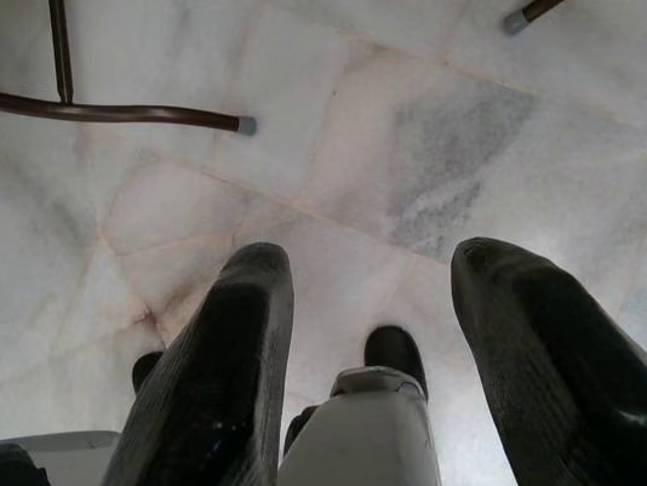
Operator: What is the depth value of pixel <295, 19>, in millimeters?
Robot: 714 millimetres
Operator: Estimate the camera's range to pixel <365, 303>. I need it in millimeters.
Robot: 653 millimetres
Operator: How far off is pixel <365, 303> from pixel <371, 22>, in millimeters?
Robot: 396 millimetres
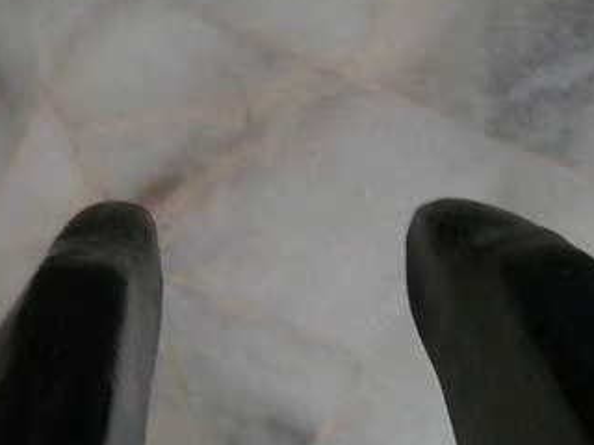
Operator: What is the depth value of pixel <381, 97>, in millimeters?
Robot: 708 millimetres
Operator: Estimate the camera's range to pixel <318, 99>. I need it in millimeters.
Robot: 710 millimetres
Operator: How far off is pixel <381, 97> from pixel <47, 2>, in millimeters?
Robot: 356 millimetres
